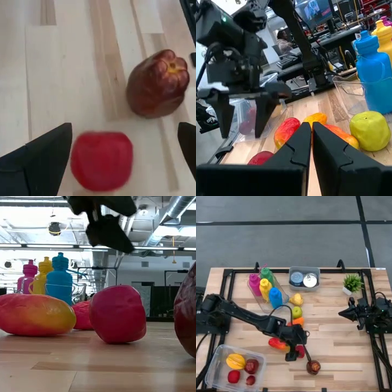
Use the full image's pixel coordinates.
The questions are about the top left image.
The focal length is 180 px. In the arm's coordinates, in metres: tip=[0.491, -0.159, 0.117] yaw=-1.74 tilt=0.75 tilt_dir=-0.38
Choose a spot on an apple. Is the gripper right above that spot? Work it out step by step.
Apple: at (101, 161)
Spot straight below the gripper: (109, 144)
Error right in the picture: about -0.007 m
Error up in the picture: about -0.015 m
Picture right, in the arm's axes = (cos(yaw), sin(yaw)) = (cos(-1.74), sin(-1.74)) = (-0.168, -0.986)
Picture up, in the arm's axes = (-sin(yaw), cos(yaw)) = (0.986, -0.168)
Move = error right * picture right + error up * picture up = -0.007 * (-0.168, -0.986) + (-0.015) * (0.986, -0.168) = (-0.014, 0.009) m
New position = tip + move = (0.491, -0.159) + (-0.014, 0.009) = (0.477, -0.150) m
Distance to move = sqrt((-0.014)^2 + 0.009^2) = 0.017 m
Lined up (within 0.02 m)? 0.017 < 0.02, so yes
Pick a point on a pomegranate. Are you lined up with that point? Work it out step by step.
Pomegranate: at (157, 84)
Spot straight below the gripper: (109, 144)
Error right in the picture: about 0.049 m
Error up in the picture: about 0.062 m
Picture right, in the arm's axes = (cos(yaw), sin(yaw)) = (cos(-1.74), sin(-1.74)) = (-0.168, -0.986)
Picture up, in the arm's axes = (-sin(yaw), cos(yaw)) = (0.986, -0.168)
Move = error right * picture right + error up * picture up = 0.049 * (-0.168, -0.986) + 0.062 * (0.986, -0.168) = (0.053, -0.059) m
New position = tip + move = (0.491, -0.159) + (0.053, -0.059) = (0.544, -0.218) m
Distance to move = sqrt(0.053^2 + (-0.059)^2) = 0.079 m
Lined up (within 0.02 m)? 0.079 >= 0.02, so no
